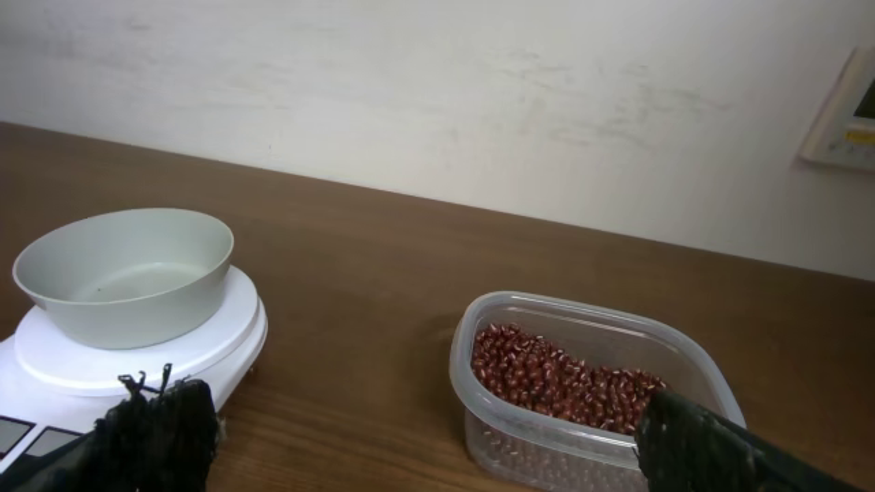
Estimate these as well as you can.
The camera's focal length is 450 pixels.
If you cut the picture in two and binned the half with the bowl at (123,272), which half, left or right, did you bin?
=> Left
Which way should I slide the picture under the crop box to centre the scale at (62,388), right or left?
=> Right
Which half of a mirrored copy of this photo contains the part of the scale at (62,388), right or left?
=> Right
